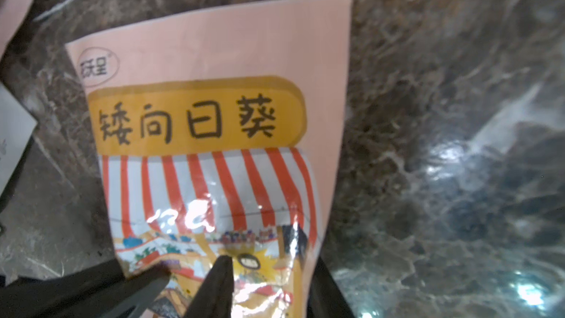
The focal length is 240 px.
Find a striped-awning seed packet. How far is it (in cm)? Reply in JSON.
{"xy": [214, 89], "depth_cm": 7.8}
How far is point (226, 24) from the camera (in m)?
0.075
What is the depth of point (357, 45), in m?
0.067
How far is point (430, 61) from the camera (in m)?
0.063
